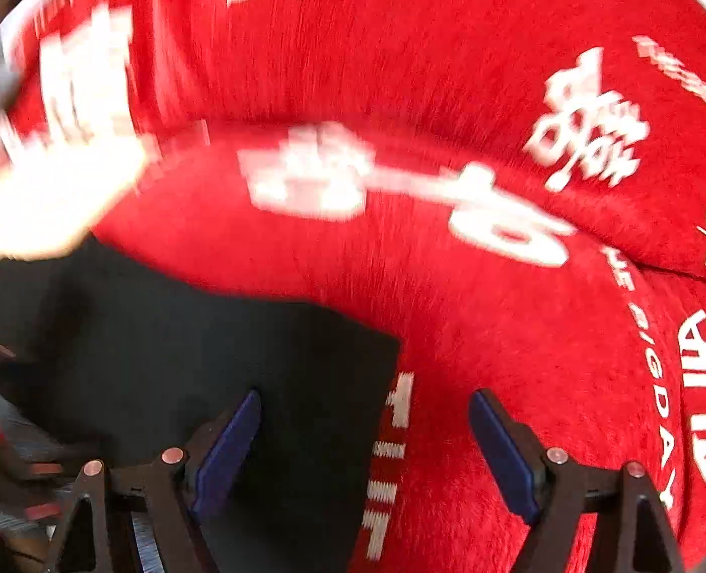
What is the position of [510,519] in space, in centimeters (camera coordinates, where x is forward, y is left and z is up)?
(11.5, -8.5, -12.5)

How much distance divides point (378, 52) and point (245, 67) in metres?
0.164

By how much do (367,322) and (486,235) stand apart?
0.140 meters

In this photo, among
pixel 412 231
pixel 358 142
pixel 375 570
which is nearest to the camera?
pixel 375 570

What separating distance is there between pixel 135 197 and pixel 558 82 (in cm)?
49.3

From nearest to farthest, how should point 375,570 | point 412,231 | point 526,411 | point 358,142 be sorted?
point 375,570 → point 526,411 → point 412,231 → point 358,142

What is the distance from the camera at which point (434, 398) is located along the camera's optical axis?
158 millimetres

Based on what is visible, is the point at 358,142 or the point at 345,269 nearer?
the point at 345,269

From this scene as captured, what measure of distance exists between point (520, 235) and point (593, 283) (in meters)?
0.086

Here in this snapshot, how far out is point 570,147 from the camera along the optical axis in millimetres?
271

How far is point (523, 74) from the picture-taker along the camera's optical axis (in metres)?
0.236

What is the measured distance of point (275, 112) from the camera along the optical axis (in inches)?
13.67

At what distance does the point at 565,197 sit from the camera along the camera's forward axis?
285 mm

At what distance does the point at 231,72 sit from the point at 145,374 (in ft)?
1.191

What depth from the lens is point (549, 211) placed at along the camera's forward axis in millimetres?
282

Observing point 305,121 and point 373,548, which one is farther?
point 305,121

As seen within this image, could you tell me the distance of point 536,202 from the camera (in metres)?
0.286

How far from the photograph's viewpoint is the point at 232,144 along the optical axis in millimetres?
357

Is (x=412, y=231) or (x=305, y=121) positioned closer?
(x=412, y=231)

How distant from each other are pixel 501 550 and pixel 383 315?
0.160 meters

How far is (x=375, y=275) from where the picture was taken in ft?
0.695

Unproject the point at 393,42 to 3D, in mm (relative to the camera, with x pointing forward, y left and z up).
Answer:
(252, -39, 261)

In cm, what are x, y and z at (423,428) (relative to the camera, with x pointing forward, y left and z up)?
(14.8, -3.7, -7.4)
